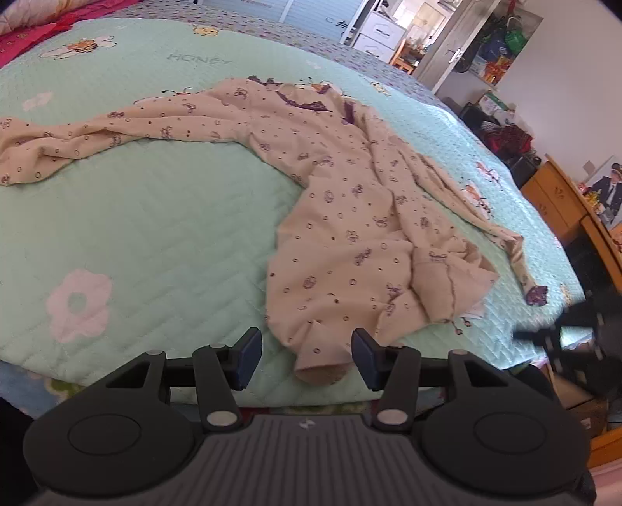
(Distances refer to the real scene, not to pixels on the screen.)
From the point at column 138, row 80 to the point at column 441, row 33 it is 356 cm.
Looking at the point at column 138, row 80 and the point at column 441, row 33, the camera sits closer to the point at column 138, row 80.
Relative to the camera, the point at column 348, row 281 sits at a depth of 23 cm.
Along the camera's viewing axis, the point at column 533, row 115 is 156 cm out.
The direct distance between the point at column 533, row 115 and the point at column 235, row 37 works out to 232 cm.
